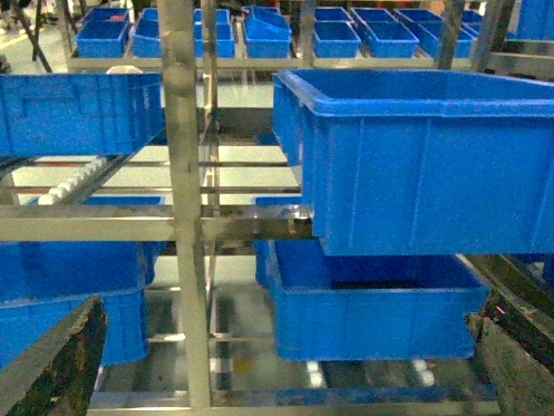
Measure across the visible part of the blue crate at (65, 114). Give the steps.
Physical span ≈ 15.8 cm
Endpoints: (65, 74), (66, 154)
Span in the image = √((66 - 65)² + (154 - 74)²) = 80 px
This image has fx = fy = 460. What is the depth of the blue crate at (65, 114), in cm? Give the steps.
Depth = focal length · physical span / span in the image = 460 · 15.8 / 80 = 90.8 cm
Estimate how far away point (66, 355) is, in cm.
8.1
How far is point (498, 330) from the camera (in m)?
0.093
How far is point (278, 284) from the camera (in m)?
0.882
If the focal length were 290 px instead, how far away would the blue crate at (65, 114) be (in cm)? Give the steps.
Depth = focal length · physical span / span in the image = 290 · 15.8 / 80 = 57.3 cm
